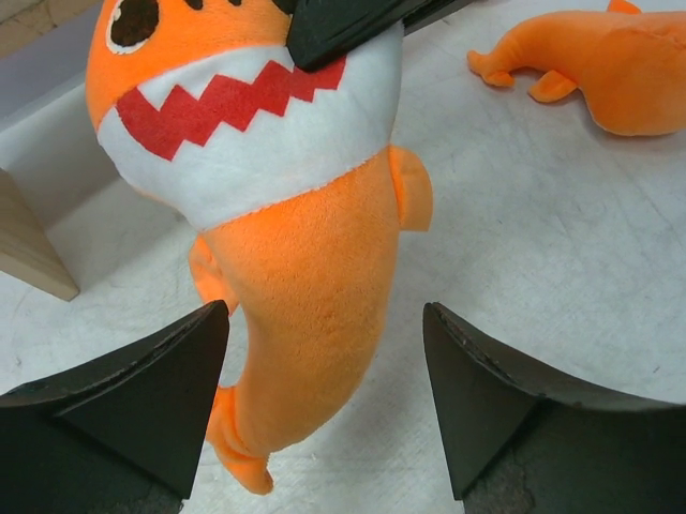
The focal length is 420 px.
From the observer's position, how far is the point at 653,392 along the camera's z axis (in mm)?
312

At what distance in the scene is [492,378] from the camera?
8.2 cm

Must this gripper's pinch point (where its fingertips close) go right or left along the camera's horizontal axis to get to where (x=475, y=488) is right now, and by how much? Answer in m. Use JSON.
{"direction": "right", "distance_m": 0.035}

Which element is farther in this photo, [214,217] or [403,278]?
[403,278]

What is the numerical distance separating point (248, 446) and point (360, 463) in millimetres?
172

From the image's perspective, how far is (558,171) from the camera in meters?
0.399

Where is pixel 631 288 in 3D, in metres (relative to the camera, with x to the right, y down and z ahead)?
(0.242, 0.022, 0.346)

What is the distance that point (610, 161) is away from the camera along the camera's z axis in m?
0.398

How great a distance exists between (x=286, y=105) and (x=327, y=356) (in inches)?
3.36

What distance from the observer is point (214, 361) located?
135 mm

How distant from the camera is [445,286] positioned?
1.192 ft

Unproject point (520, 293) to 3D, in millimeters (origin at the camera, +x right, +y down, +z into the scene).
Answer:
(151, 27, 354)

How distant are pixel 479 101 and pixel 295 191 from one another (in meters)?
0.378

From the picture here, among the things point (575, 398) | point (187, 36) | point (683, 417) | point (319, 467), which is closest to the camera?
point (683, 417)

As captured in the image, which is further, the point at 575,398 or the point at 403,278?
the point at 403,278

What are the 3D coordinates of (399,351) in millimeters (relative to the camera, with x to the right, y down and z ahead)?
(48, 73, 344)

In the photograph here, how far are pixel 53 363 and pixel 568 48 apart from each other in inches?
21.94

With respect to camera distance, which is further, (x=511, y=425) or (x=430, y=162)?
(x=430, y=162)

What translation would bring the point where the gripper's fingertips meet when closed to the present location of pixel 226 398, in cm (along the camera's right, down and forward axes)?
(-4.2, 3.9, 2.2)

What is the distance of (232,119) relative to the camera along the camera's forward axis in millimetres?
133

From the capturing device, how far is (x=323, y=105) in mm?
138

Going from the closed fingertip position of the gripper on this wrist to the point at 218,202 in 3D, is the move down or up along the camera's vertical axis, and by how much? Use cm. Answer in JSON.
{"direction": "up", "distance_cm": 3.6}

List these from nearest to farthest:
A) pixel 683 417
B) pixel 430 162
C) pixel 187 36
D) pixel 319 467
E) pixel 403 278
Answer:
1. pixel 683 417
2. pixel 187 36
3. pixel 319 467
4. pixel 403 278
5. pixel 430 162

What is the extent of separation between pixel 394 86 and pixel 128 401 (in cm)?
13.2

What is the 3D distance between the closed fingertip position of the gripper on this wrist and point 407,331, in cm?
21.4

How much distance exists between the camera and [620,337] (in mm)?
331
